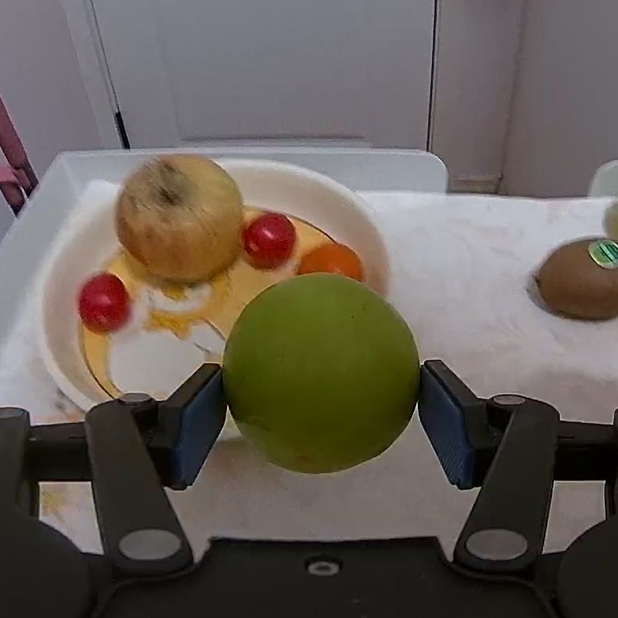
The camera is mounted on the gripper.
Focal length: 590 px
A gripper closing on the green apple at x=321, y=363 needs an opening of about 4.7 cm.
